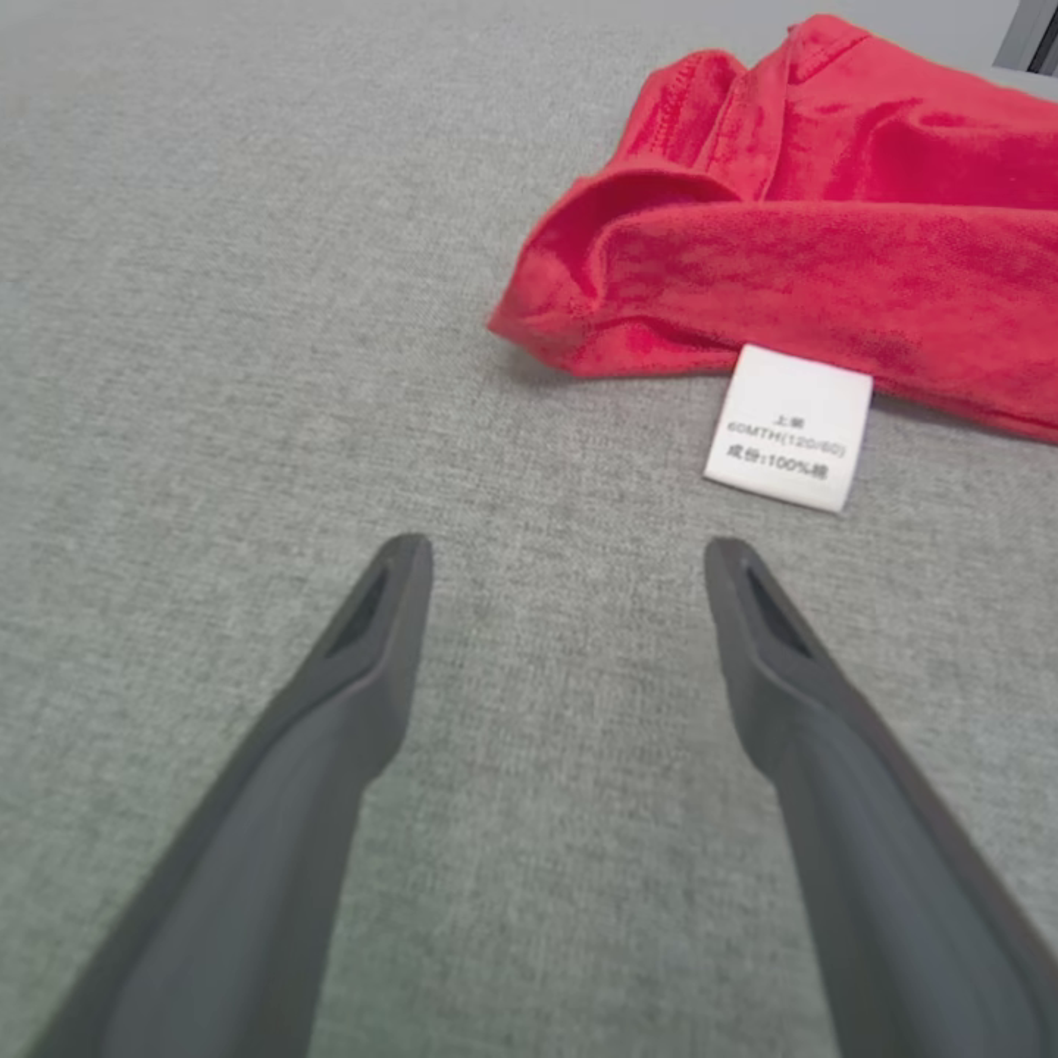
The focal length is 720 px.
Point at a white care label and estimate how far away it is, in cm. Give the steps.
Location: (789, 429)
Endpoints: (720, 409), (860, 448)
Apparent size = √((860 - 720)² + (448 - 409)²) = 145 px
Real size ≈ 2.7 cm
Depth = focal length · real size / apparent size = 720 · 2.7 / 145 = 13.4 cm
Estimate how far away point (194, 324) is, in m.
0.155
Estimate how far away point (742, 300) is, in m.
0.142
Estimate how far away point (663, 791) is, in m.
0.103
